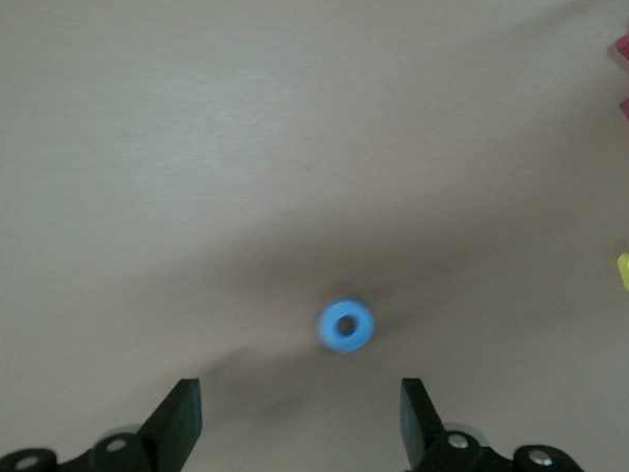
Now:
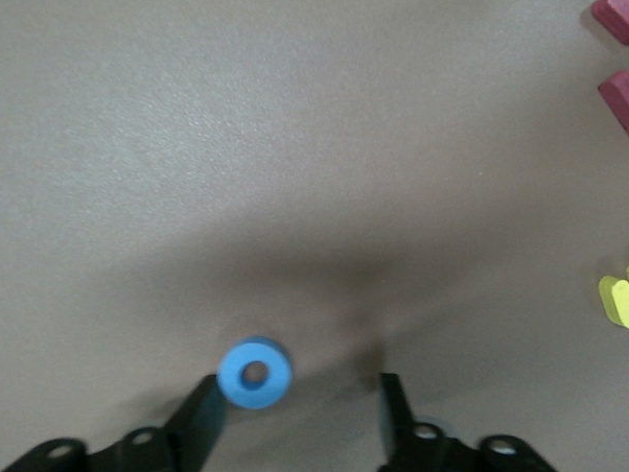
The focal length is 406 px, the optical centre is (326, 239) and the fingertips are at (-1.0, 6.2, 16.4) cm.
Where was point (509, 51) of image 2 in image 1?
[550, 78]
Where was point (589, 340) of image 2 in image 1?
[609, 305]
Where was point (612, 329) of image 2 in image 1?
[627, 296]
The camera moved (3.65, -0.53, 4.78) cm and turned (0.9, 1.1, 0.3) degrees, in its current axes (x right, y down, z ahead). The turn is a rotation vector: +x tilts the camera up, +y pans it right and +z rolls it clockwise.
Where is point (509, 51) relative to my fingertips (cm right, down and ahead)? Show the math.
In image 1: (550, 78)
Lens distortion: small
Without the rotation = (550, 78) rotated by (-0.9, -1.1, -0.3) degrees = (538, 86)
Shift in y = 86 - 51 = 35 px
Pixels from centre = 86 - 239 = -153 px
Depth = (focal length * move down - pixels from centre * move ahead) / shift = (406 * (-0.53) - (-153) * 4.78) / 35 = (-215.18 - (-731.34)) / 35 = 516.16 / 35 = 14.7 cm
Right of the camera = (x - centre x) * depth / focal length = (509 - 326) * 14.7 / 406 = 6.6 cm
Down from the camera = (y - centre y) * depth / focal length = (51 - 239) * 14.7 / 406 = -6.8 cm
From the fingertips = (right, down, depth) - fingertips = (6.6, -6.8, 14.7) - (-1.0, 6.2, 16.4) = (7.6, -13.0, -1.7) cm
Between the fingers? no
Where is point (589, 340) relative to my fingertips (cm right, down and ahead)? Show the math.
In image 1: (609, 305)
Lens distortion: small
Without the rotation = (609, 305) rotated by (-0.9, -1.1, -0.3) degrees = (599, 309)
Shift in y = 309 - 340 = -31 px
Pixels from centre = 309 - 239 = 70 px
Depth = (focal length * move down - pixels from centre * move ahead) / shift = (406 * (-0.53) - 70 * 4.78) / (-31) = (-215.18 - 334.6) / (-31) = -549.78 / (-31) = 17.7 cm
Right of the camera: about 11.6 cm
Down from the camera: about 4.5 cm
From the fingertips = (right, down, depth) - fingertips = (11.6, 4.5, 17.7) - (-1.0, 6.2, 16.4) = (12.6, -1.7, 1.3) cm
Between the fingers? no
